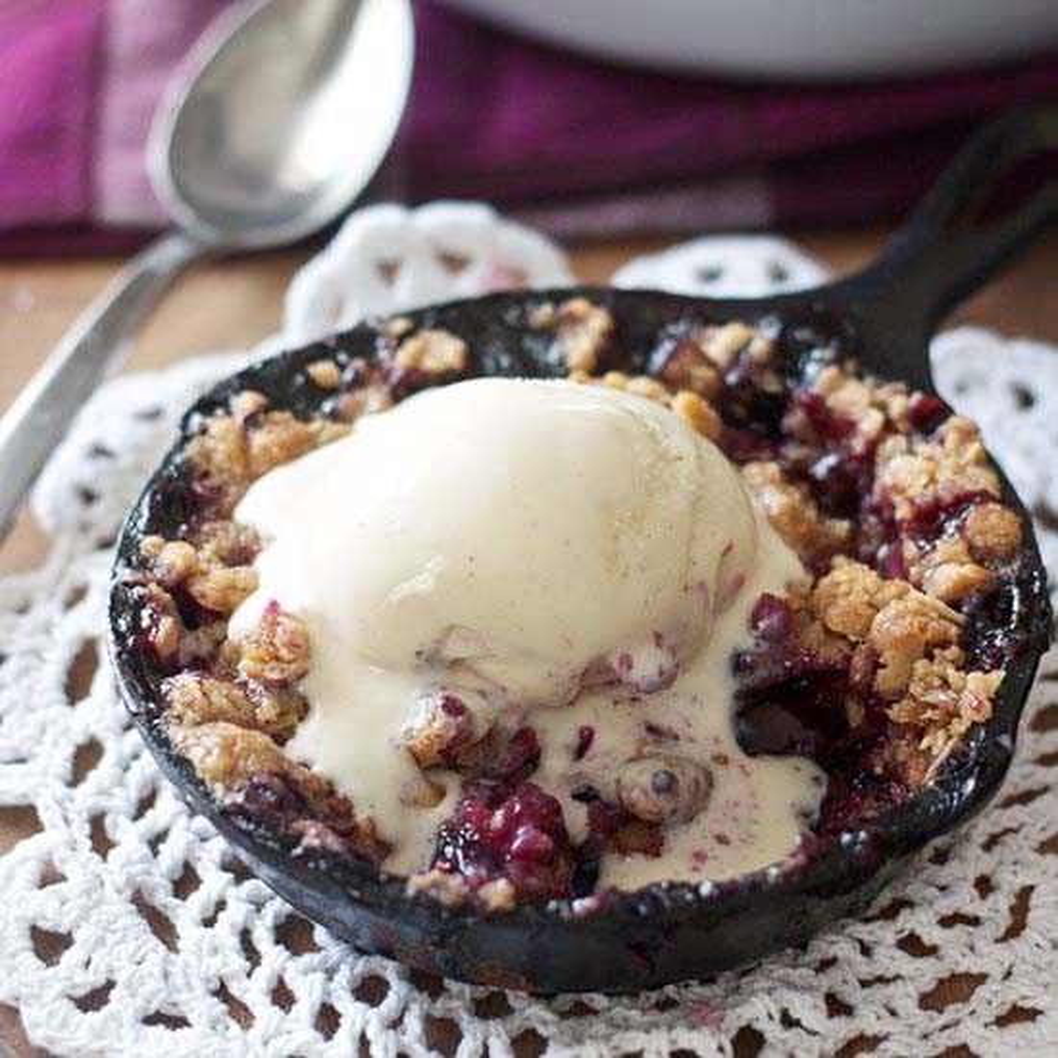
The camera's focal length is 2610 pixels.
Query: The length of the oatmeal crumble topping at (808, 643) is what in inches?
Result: 4.4 inches
